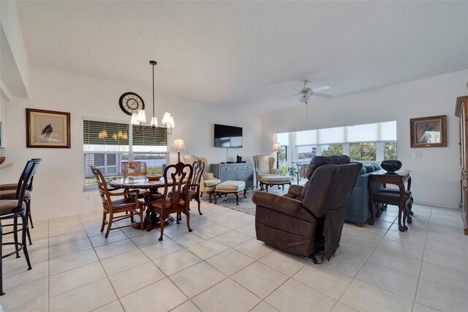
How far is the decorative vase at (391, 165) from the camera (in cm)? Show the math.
Endpoints: (380, 165), (402, 165)
Real size ≈ 34.3 cm
Apparent size = 402 - 380 = 22 px
Focal length ≈ 200 px
Depth = focal length * real size / apparent size = 200 * 34.3 / 22 = 311.8 cm
